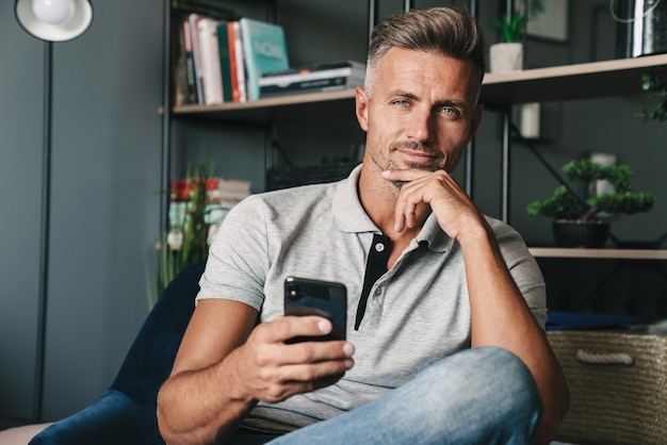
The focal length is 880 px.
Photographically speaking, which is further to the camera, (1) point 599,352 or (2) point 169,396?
(1) point 599,352

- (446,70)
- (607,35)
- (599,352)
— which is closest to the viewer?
(446,70)

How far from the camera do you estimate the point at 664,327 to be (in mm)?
2279

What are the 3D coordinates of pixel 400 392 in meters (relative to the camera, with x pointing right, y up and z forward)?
(0.08, -0.22, 1.12)

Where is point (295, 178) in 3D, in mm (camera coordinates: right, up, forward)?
(-125, 146, 2902)

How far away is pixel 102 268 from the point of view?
293cm

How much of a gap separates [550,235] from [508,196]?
1341 mm

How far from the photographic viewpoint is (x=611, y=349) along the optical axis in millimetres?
2154

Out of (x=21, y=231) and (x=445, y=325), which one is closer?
(x=445, y=325)

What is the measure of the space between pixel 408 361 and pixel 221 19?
6.68 feet

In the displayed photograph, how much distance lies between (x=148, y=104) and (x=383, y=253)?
5.65ft

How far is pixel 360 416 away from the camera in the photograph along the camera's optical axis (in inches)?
44.5

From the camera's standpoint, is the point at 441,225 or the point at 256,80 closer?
the point at 441,225

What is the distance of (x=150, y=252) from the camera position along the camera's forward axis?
3.07 meters

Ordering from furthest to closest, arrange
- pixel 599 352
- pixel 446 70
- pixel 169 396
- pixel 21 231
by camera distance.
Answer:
pixel 21 231 → pixel 599 352 → pixel 446 70 → pixel 169 396

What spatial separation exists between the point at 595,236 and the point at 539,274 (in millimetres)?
796

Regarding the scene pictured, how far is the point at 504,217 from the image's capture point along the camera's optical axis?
9.00ft

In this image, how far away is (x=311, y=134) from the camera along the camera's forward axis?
3463 millimetres

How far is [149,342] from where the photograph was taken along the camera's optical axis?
175 centimetres

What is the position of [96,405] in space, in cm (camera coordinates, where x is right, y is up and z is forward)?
(-43, -33, 159)

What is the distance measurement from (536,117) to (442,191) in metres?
2.81

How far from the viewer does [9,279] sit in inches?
105

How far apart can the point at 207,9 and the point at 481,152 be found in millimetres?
1539
